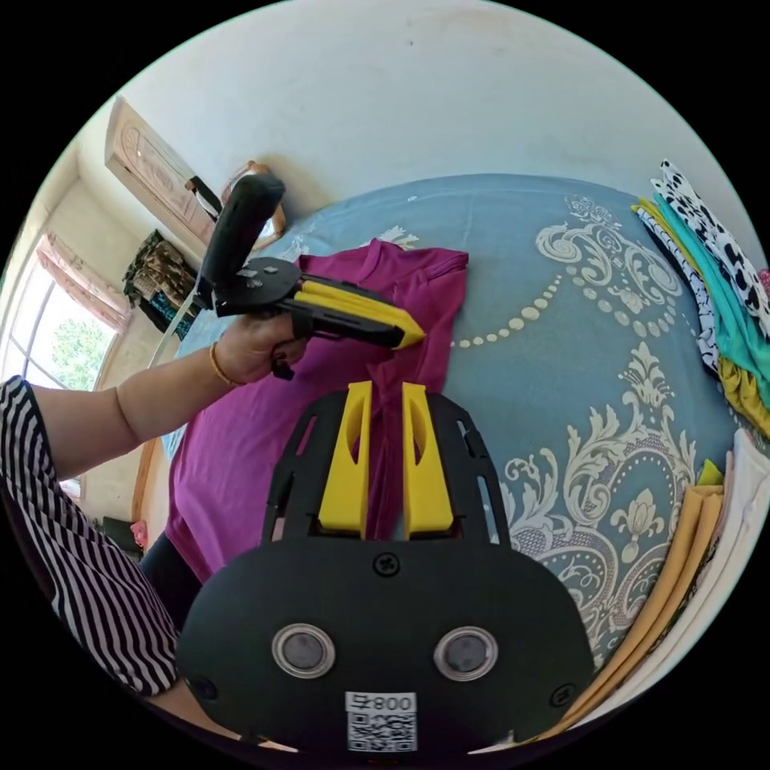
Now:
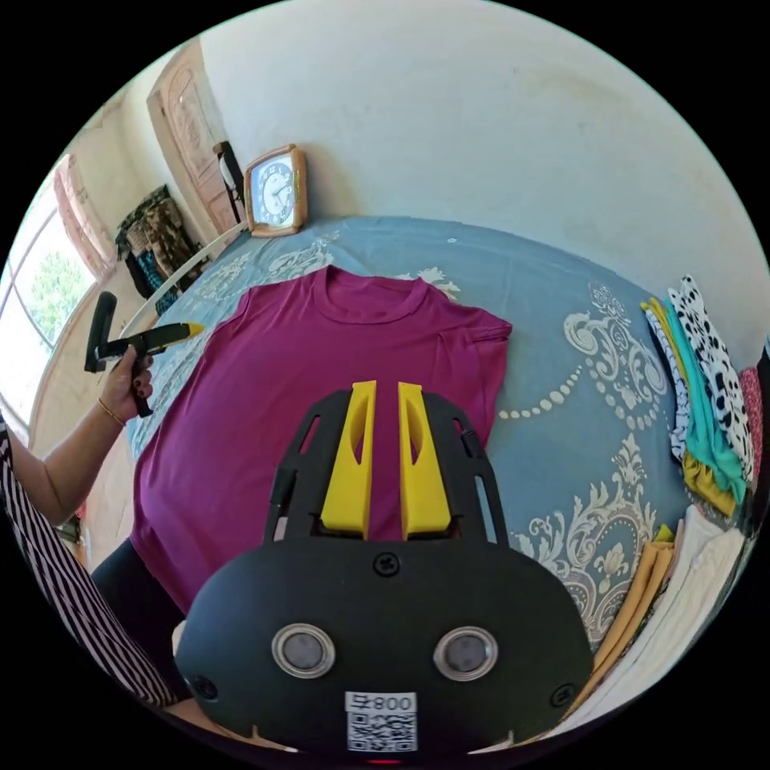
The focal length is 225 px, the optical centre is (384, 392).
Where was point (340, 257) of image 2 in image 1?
[314, 245]
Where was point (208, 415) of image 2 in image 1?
[219, 409]
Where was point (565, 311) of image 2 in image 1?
[537, 227]
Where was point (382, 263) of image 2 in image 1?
[348, 239]
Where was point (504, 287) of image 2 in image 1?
[465, 223]
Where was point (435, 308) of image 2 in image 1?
[392, 261]
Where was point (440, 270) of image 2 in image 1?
[401, 227]
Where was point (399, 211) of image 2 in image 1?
[365, 188]
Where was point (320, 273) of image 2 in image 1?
[296, 265]
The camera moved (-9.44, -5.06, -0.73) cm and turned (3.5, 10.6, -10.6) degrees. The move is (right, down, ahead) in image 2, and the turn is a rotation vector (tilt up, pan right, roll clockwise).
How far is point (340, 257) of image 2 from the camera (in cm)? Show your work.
Match in image 1: (314, 245)
Lens distortion: too large to triangulate
Depth: about 49.9 cm
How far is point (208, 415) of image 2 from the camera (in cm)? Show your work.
Match in image 1: (219, 409)
Lens distortion: too large to triangulate
Depth: about 31.8 cm
